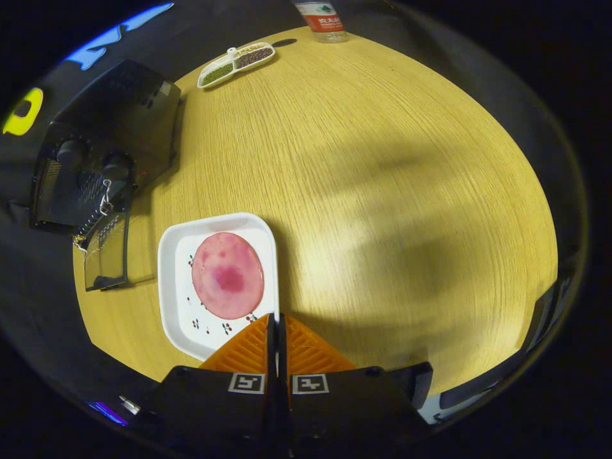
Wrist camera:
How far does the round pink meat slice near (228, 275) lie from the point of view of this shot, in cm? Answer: The depth is 16.1 centimeters.
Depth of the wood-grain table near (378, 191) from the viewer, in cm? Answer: 14.8 centimeters from the camera.
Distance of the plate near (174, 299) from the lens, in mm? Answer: Its depth is about 182 millimeters.
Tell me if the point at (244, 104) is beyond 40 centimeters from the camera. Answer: No.
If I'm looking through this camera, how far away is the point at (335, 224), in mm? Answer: The point at (335, 224) sits about 154 millimeters away.
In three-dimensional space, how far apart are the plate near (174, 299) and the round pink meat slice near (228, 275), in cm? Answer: roughly 9.5 centimeters
